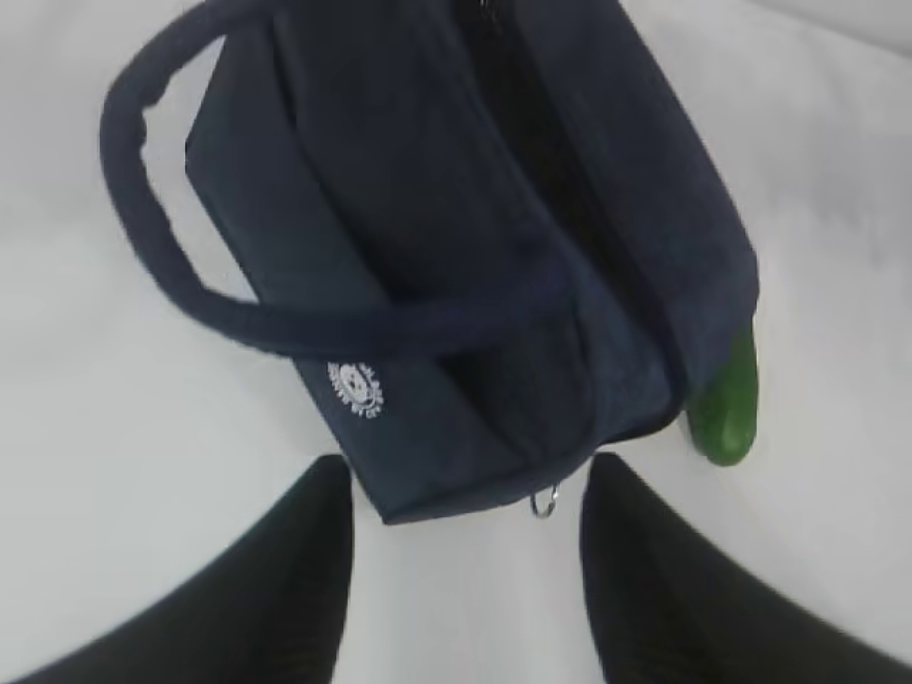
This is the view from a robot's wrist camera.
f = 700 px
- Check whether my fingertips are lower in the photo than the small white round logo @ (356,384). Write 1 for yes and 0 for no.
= 1
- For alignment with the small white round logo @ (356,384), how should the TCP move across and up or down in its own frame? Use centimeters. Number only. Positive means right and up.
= -4.8, -6.1
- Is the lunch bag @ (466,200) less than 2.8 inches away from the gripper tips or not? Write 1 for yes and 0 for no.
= 0
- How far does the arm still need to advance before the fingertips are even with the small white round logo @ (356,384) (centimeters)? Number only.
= 17.6
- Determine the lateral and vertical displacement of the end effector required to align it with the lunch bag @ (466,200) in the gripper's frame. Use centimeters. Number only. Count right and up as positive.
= -0.1, 3.3
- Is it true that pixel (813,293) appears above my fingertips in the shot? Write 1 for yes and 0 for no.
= 1
